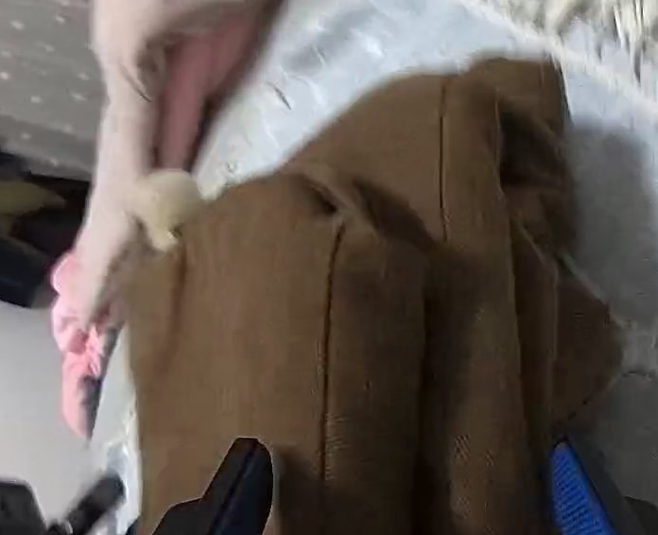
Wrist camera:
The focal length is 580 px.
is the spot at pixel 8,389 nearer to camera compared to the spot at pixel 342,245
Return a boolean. false
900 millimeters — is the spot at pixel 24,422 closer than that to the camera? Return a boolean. false
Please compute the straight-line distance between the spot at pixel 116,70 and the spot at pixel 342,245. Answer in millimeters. approximately 698 millimeters
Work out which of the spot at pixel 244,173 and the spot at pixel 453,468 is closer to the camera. the spot at pixel 453,468
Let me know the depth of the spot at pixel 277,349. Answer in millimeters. approximately 135 millimeters
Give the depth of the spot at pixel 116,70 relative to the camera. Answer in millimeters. approximately 713 millimeters
